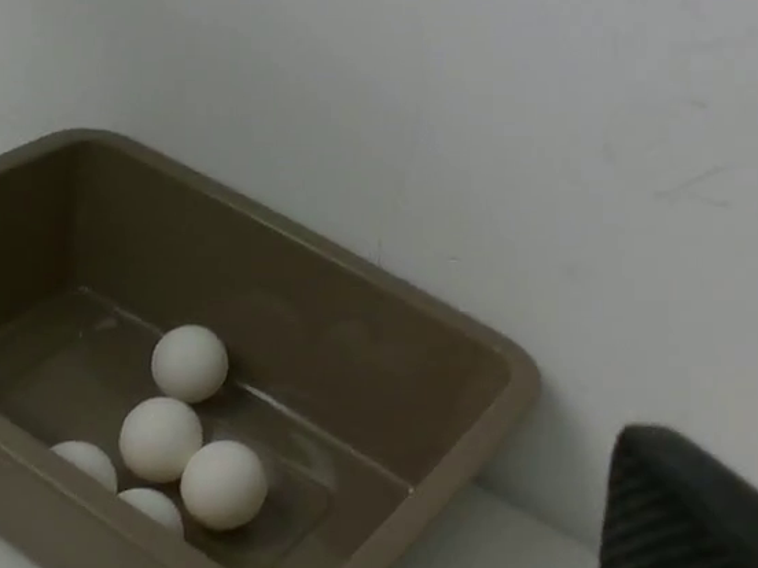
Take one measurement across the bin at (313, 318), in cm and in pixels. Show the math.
Physical size: about 21.5 cm
Edges: (3, 534), (253, 202)
Apparent size = sqrt((253 - 3)^2 + (534 - 202)^2) = 416 px
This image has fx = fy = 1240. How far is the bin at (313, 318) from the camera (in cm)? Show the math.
Depth = focal length * physical size / apparent size = 1240 * 21.5 / 416 = 64.1 cm
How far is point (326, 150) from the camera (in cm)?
65.2
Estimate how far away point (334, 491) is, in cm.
65.2
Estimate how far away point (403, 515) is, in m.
0.502
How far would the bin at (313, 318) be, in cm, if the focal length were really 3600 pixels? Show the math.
Depth = focal length * physical size / apparent size = 3600 * 21.5 / 416 = 186.1 cm
